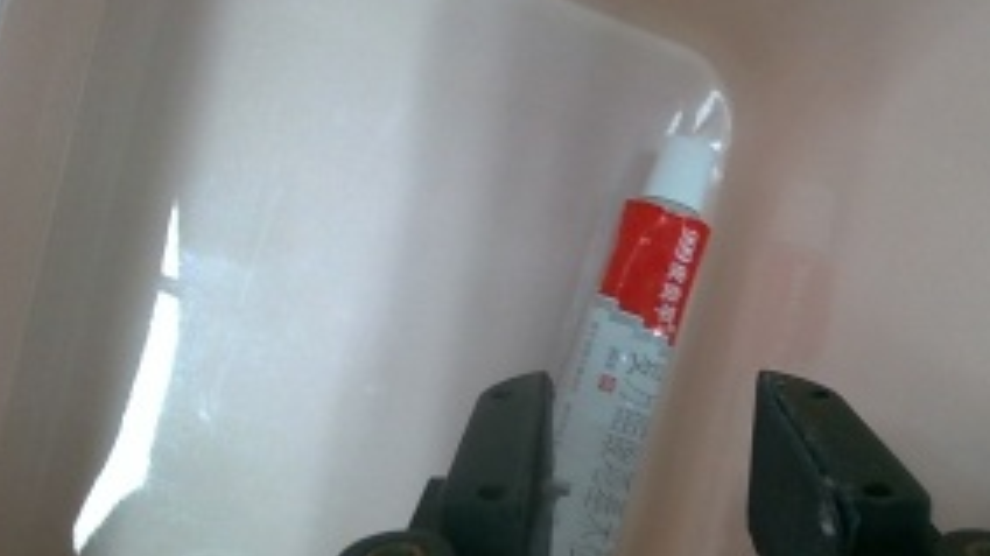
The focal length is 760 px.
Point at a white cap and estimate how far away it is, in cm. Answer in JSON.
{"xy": [680, 180], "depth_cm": 17.9}
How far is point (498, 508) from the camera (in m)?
0.076
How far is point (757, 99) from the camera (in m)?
0.185
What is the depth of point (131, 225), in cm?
16.1
